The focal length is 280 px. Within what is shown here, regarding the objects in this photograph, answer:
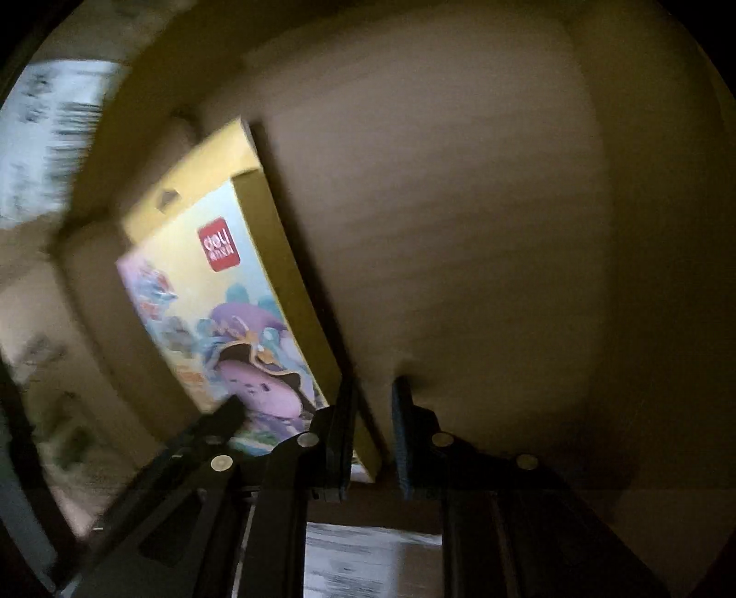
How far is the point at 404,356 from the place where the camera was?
12.6 cm

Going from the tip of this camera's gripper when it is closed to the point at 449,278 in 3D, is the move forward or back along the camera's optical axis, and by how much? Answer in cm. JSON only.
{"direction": "back", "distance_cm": 2.5}

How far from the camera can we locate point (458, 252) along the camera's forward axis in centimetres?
9.9

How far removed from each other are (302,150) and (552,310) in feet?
0.383

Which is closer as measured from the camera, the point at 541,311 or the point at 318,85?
the point at 318,85

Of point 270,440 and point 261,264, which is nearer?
point 261,264

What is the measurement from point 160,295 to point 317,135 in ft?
0.369

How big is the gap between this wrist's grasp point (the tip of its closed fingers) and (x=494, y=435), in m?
0.074

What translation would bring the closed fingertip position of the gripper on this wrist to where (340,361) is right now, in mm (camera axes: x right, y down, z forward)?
(-15, -12, 6)

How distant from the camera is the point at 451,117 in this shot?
75 millimetres

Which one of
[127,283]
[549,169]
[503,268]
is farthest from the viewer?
[127,283]

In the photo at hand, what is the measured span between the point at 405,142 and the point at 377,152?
1.0 cm

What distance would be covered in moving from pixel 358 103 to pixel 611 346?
146 mm

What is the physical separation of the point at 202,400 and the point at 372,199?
0.158 m

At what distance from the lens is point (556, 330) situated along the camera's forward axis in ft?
0.331

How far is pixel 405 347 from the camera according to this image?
12.4 centimetres

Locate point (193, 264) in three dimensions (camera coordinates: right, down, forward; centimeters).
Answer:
(-7.7, -2.0, 10.5)

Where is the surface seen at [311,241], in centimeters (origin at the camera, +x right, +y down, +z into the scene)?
(-2.4, -2.8, 11.1)

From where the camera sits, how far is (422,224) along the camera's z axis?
0.320ft

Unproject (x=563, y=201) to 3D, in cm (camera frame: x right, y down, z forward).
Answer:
(6.9, -3.9, 7.8)

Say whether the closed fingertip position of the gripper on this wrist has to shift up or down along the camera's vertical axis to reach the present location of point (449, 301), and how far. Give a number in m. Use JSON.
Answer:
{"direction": "up", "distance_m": 0.040}

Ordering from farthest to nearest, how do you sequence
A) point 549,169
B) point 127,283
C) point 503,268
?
point 127,283
point 503,268
point 549,169

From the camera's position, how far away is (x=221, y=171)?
94mm

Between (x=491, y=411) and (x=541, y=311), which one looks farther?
(x=491, y=411)

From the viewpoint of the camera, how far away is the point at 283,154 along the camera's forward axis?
95 mm

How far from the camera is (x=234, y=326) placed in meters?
0.115

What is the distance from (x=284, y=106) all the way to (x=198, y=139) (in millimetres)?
49
